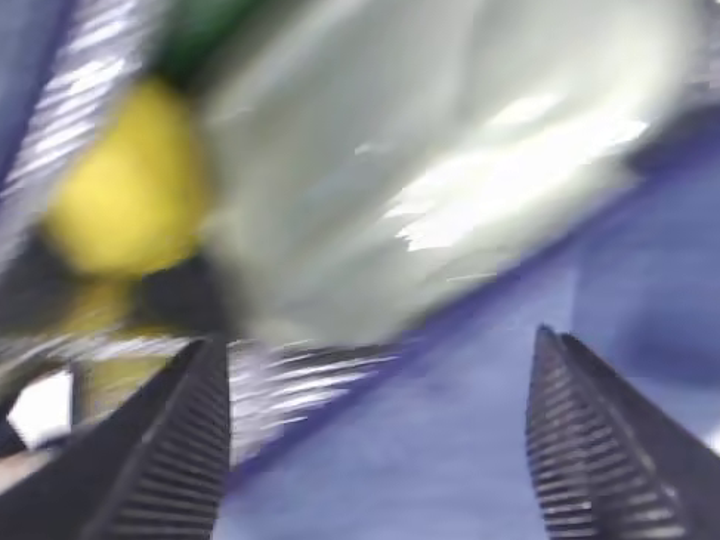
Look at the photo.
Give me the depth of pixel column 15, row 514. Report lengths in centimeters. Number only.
7.3

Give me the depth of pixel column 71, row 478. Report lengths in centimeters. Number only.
8.0

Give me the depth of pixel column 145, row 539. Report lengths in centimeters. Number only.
8.4

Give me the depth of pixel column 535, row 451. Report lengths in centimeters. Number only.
11.5

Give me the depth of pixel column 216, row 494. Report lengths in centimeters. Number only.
11.5

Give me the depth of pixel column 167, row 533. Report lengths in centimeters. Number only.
9.3

